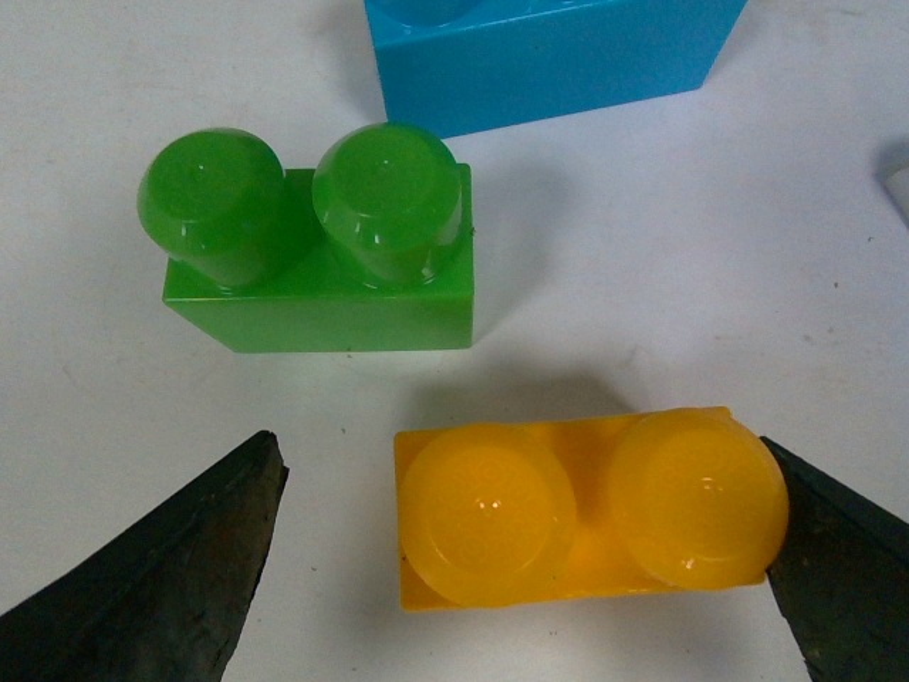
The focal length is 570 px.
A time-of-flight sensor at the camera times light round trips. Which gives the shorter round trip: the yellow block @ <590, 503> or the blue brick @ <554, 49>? The yellow block
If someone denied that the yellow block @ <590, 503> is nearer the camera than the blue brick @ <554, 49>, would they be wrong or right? Wrong
